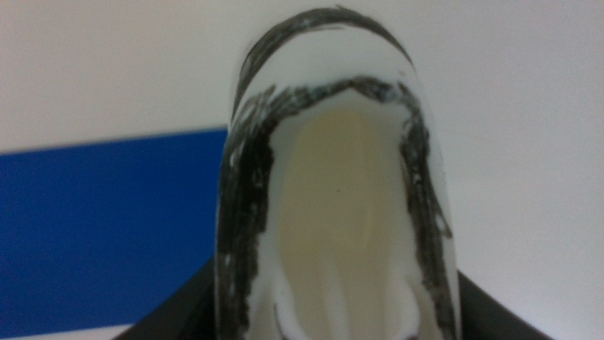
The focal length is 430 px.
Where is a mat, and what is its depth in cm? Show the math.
Location: (104, 231)
Edge pixels: (103, 143), (122, 323)
Span in the image = sqrt((122 - 103)^2 + (323 - 143)^2) = 181 px
Physical span: about 9.3 cm
Distance = focal length * physical span / span in the image = 430 * 9.3 / 181 = 22.1 cm
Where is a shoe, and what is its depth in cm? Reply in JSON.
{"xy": [336, 179], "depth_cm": 7.8}
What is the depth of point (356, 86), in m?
0.124
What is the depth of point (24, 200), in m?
0.212
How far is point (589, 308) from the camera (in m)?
0.232
